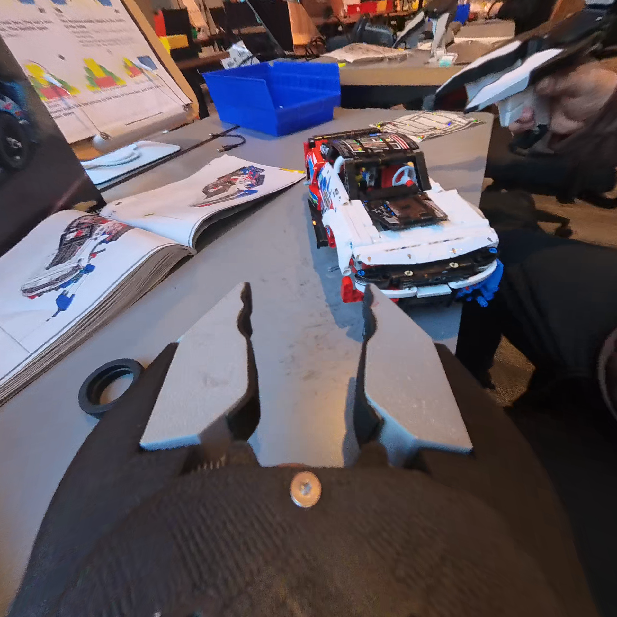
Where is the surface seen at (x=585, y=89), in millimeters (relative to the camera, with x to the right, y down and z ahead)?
(328, -259, 307)

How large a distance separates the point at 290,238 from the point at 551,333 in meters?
0.329

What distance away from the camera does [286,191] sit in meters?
0.408

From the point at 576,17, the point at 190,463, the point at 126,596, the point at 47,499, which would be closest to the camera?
the point at 126,596

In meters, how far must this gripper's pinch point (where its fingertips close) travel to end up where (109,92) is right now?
0.558

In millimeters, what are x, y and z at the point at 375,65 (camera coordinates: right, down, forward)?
(174, -634, 676)

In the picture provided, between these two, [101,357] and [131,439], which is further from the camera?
[101,357]

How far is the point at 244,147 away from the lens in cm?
56.8

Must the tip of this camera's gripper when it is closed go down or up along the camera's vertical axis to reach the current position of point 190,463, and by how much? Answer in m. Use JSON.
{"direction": "down", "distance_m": 0.050}

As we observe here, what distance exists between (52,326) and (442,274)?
0.319 m

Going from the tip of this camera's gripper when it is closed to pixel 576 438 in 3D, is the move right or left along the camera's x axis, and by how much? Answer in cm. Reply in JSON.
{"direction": "right", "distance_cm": 24.3}

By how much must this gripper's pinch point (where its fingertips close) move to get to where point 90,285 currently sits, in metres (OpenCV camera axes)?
(-0.207, -0.007, 0.094)

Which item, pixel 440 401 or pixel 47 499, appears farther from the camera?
pixel 47 499

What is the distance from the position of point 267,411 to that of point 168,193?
39.3 cm

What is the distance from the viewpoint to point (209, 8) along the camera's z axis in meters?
4.312

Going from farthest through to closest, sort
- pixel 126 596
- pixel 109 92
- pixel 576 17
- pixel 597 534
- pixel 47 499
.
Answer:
pixel 109 92 > pixel 576 17 > pixel 597 534 > pixel 47 499 > pixel 126 596

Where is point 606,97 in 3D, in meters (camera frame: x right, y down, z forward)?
(0.359, -0.254, 0.312)

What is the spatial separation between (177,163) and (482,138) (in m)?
0.603

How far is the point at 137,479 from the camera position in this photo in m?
0.055

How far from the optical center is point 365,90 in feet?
2.302

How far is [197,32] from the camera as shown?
4.381 meters

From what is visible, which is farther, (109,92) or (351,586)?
(109,92)

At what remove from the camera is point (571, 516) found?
0.658ft

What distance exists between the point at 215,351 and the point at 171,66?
72.1cm

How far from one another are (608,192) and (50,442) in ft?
4.754

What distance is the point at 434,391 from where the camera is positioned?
7.4 cm

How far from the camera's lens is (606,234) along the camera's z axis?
1355 millimetres
